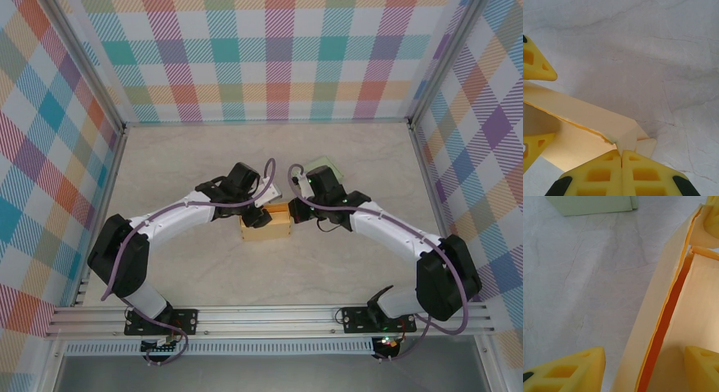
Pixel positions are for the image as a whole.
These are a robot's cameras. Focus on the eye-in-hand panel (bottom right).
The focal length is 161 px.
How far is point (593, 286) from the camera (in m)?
0.207
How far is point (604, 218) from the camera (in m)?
0.221
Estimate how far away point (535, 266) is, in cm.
21.6
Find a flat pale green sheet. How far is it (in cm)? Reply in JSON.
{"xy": [592, 205], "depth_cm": 20.5}
